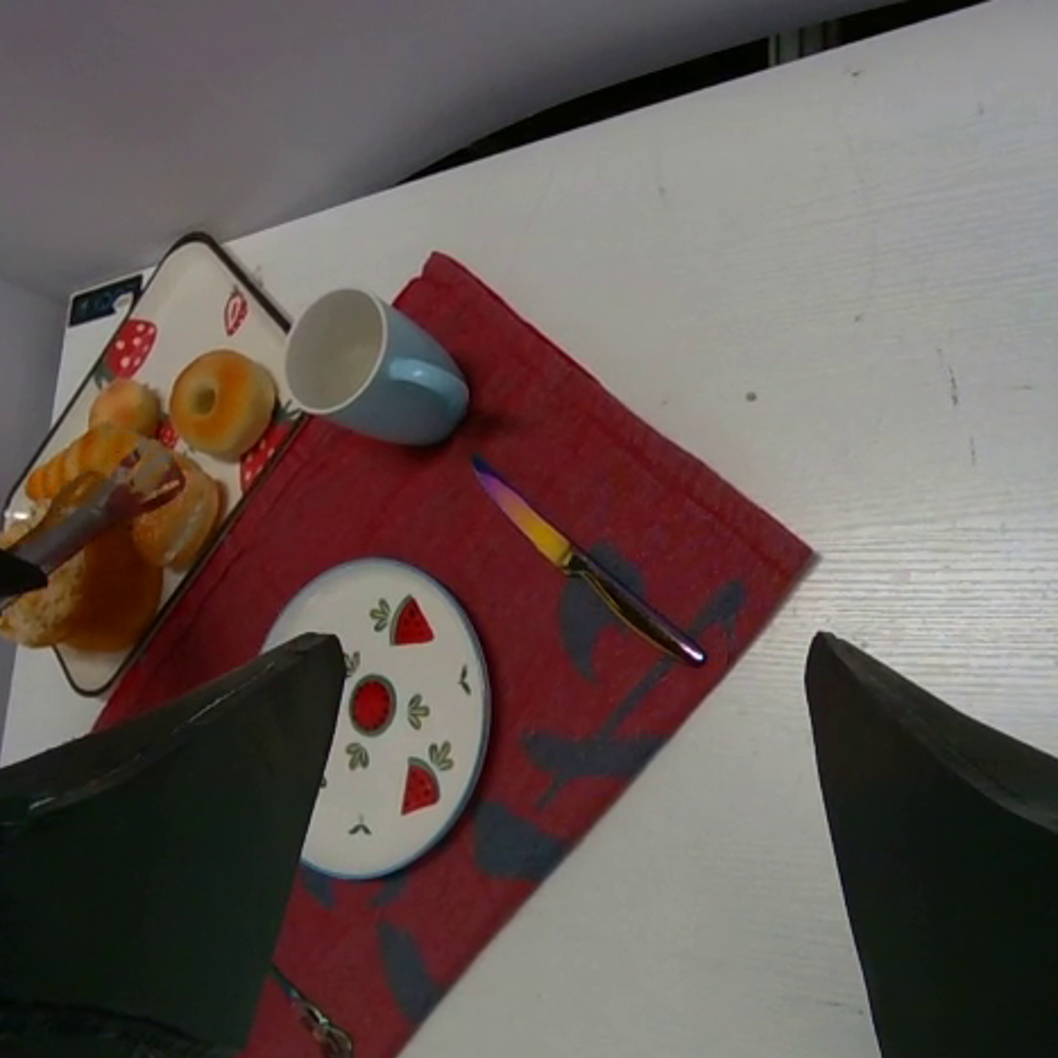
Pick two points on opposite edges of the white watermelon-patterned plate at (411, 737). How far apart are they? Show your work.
Physical size ≈ 20.0 cm
Opposite edges: (357, 563), (412, 859)
Apparent size = √((412 − 357)² + (859 − 563)²) = 301 px
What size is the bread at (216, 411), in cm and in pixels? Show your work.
Physical size ≈ 8.2 cm
Opposite edges: (198, 449), (245, 356)
Apparent size = √((245 − 198)² + (449 − 356)²) = 104 px
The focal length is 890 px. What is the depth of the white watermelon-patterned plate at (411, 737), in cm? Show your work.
Distance = focal length × physical size / apparent size = 890 × 20.0 / 301 = 59.1 cm
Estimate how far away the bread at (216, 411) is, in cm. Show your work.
Distance = focal length × physical size / apparent size = 890 × 8.2 / 104 = 70.2 cm
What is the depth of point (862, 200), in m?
0.508
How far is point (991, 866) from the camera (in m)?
0.084
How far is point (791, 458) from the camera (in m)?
0.499
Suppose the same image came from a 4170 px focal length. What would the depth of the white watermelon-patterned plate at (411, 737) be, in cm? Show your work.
Distance = focal length × physical size / apparent size = 4170 × 20.0 / 301 = 277.1 cm
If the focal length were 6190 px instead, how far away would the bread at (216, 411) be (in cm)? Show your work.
Distance = focal length × physical size / apparent size = 6190 × 8.2 / 104 = 488.1 cm
